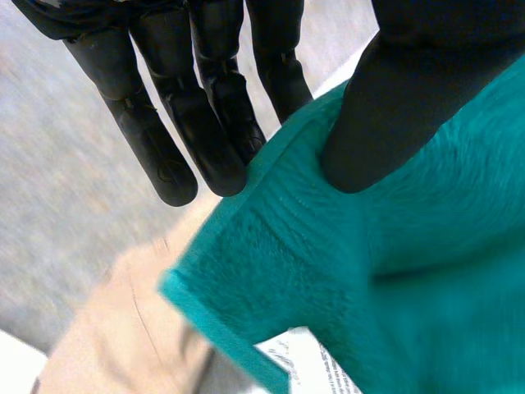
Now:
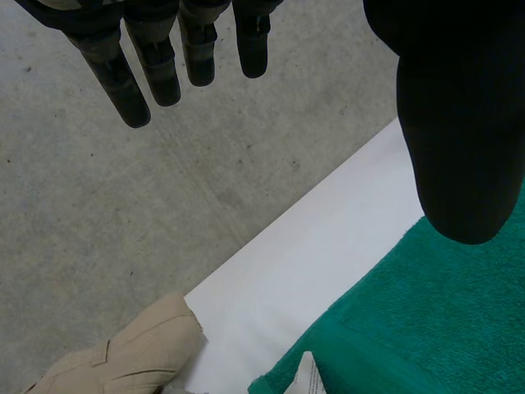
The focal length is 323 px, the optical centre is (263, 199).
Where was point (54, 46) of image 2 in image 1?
out of view
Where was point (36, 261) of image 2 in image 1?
[66, 176]
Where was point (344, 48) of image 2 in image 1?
out of view
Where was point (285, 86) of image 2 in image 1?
out of view
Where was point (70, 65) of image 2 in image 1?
out of view
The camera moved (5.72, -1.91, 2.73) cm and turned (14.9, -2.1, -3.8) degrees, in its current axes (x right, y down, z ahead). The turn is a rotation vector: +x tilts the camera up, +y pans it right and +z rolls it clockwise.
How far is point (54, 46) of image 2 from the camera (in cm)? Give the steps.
Match in image 1: out of view, so can't triangulate
Estimated depth ≈ 56.0 cm
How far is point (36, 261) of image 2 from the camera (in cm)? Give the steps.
Match in image 1: (66, 176)
Lens distortion: small
Without the rotation = (66, 176) rotated by (-14.9, 2.1, 3.8) degrees = (79, 248)
Disparity in x = 79 − 36 = 43 px
Pixels from centre = 79 − 263 = -184 px
Depth = (focal length × move right − pixels from centre × move ahead) ÷ disparity = (323 × 5.72 − (-184) × 2.73) ÷ 43 = (1847.56 − (-502.32)) ÷ 43 = 2349.88 ÷ 43 = 54.6 cm
